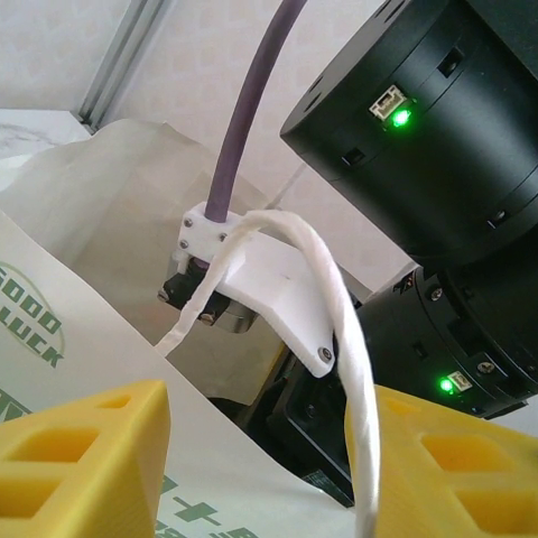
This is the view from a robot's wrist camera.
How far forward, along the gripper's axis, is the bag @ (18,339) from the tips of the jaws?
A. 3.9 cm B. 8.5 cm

A

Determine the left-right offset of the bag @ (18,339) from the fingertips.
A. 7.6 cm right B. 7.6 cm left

B

